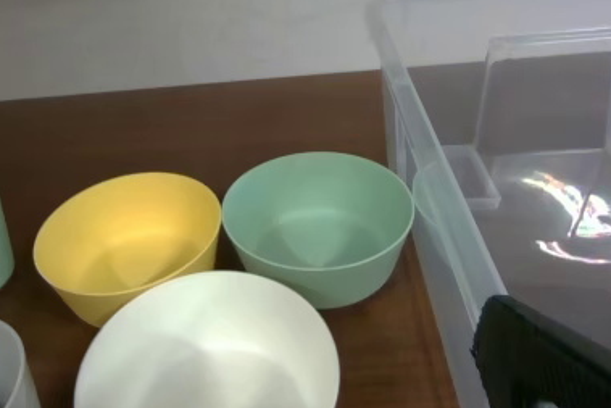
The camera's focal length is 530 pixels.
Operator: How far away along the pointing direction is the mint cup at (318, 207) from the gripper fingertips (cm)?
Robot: 25.6 centimeters
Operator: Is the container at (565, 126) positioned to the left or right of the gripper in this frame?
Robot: right
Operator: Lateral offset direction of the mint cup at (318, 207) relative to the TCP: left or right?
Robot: right
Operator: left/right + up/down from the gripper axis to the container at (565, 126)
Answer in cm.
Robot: 26.2 centimeters right, 9.8 centimeters down
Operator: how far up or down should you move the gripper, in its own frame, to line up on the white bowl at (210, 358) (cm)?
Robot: 15.8 centimeters down
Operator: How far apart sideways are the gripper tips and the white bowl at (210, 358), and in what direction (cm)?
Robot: 1.2 centimeters left
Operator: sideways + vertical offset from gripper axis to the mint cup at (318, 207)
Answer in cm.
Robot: 6.3 centimeters right, 14.2 centimeters down
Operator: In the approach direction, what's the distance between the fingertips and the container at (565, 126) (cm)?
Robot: 30.4 centimeters
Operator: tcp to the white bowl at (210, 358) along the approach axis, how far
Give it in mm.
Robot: 132 millimeters
